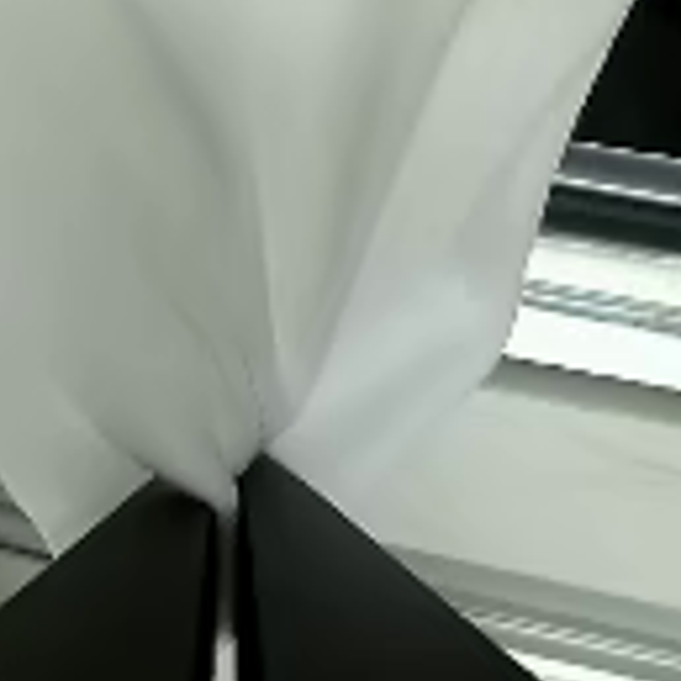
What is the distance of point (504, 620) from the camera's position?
14.73 inches

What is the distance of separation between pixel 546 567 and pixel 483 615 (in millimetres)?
27

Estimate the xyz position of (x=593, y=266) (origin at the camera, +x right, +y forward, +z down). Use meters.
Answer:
(0.064, 0.317, -0.019)

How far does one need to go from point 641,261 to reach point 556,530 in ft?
0.28

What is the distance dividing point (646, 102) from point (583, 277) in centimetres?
4.7

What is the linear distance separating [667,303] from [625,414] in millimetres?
34

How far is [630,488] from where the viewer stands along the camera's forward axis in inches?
13.52

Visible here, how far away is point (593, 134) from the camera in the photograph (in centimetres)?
30.1

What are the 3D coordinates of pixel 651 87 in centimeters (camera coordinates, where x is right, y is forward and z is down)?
(7.3, 29.4, -6.0)

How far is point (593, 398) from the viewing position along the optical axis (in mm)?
333

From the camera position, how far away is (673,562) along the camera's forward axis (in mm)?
352

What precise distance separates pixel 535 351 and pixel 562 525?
0.06 meters

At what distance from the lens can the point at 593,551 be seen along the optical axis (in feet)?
1.17

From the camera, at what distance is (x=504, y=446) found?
34.3 cm

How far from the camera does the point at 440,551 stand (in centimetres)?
36.5

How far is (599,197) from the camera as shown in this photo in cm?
30.9

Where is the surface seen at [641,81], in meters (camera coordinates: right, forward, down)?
(0.071, 0.294, -0.061)

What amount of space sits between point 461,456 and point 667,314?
0.226ft
